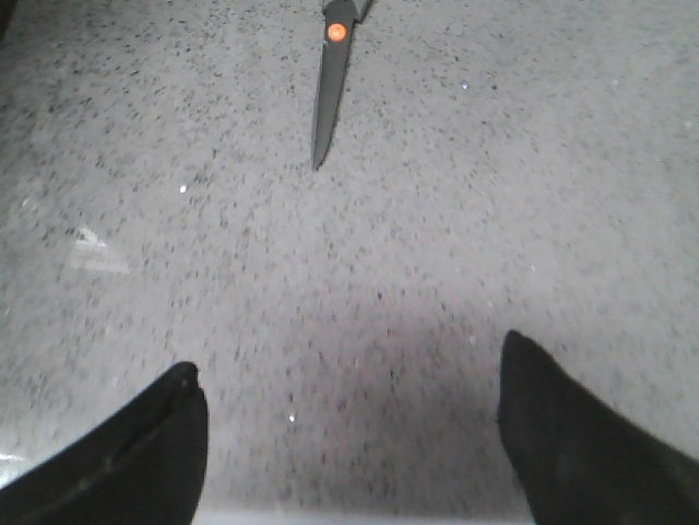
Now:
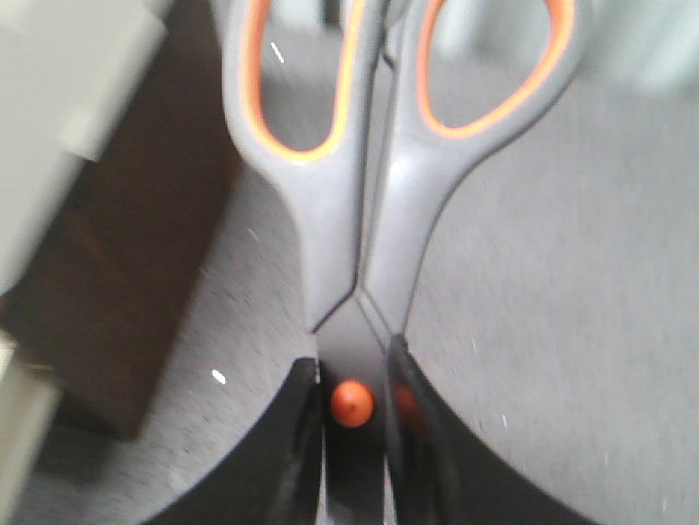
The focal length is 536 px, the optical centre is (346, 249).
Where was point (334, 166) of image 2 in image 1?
out of view
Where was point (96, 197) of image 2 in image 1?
out of view
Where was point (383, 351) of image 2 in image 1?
moved
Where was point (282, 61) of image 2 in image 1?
out of view
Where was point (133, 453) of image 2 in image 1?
out of view
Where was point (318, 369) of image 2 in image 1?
on the gripper
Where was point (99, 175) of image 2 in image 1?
out of view
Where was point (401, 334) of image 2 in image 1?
moved
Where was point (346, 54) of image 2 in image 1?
out of view
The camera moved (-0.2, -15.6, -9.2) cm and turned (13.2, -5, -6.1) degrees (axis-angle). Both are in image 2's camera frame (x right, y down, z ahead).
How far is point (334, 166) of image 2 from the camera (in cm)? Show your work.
Same point in image 1: out of view, so can't triangulate
Estimated depth: about 10.7 cm
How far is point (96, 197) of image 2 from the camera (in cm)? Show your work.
Same point in image 1: out of view, so can't triangulate
Estimated depth: about 25.9 cm
